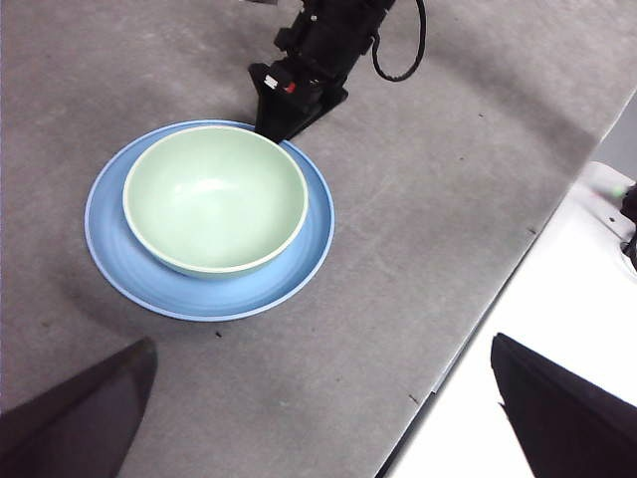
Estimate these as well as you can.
**What's the left-right separation from the fingertips to the blue plate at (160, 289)?
(A) right 131 millimeters
(B) left 131 millimeters**
(B)

**Compared with the jaws, is the bowl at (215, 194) on the left or the right?
(A) left
(B) right**
(A)

**Along the viewing direction, how far away is the blue plate?
(A) 355 millimeters
(B) 770 millimeters**
(A)

